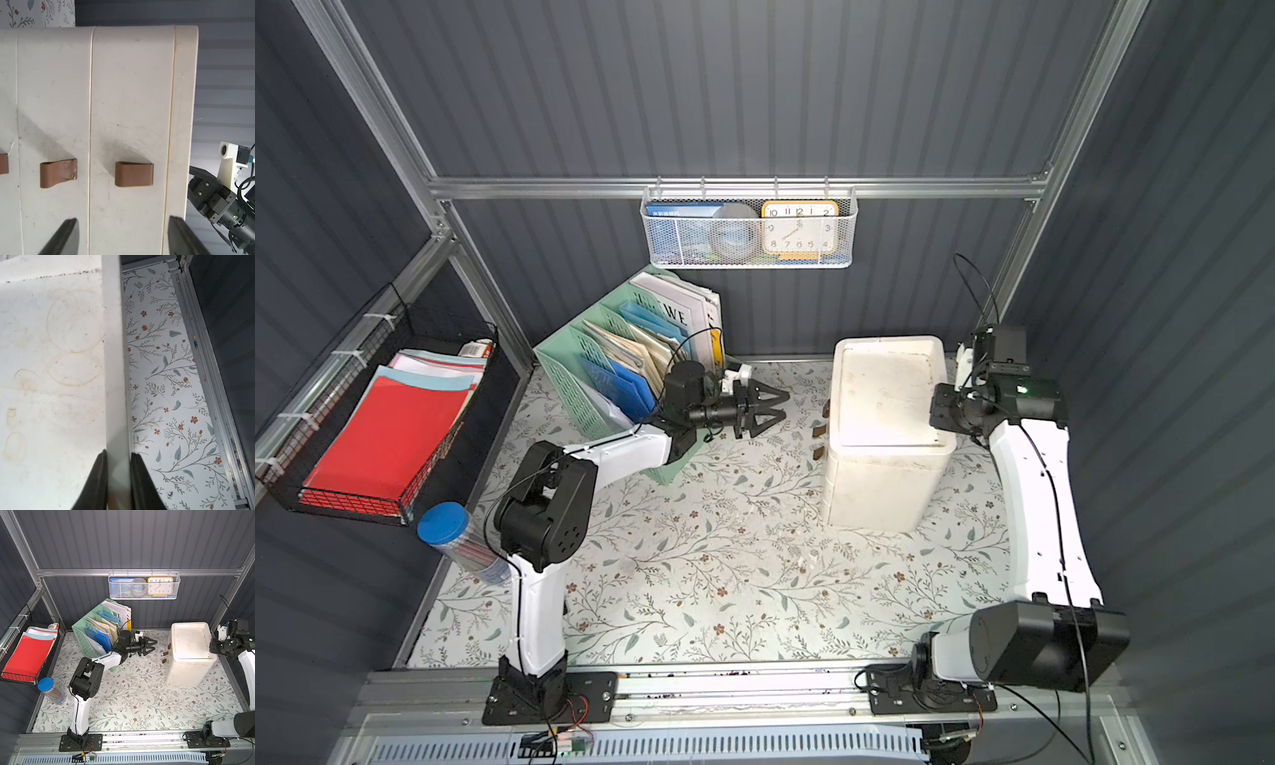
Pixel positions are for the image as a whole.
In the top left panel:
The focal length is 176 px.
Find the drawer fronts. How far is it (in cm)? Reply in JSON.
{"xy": [61, 106], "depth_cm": 17.1}
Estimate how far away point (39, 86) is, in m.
0.172
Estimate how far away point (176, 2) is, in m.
0.515
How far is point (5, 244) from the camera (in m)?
0.199
